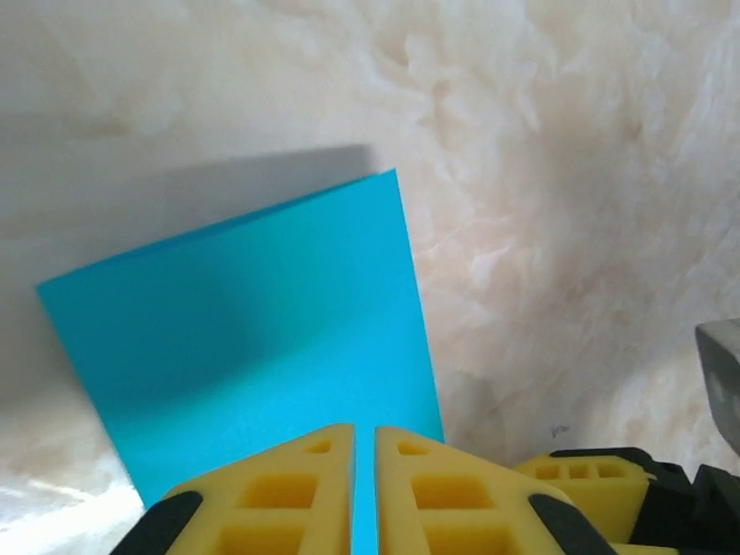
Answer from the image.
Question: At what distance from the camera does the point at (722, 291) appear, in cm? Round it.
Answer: 32 cm.

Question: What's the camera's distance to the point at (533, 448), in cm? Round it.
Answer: 21 cm.

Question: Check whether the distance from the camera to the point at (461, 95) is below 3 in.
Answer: No.

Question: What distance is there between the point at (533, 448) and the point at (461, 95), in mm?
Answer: 160 mm.

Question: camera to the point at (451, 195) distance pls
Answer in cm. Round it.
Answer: 16 cm.

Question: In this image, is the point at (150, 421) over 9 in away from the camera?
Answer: No.

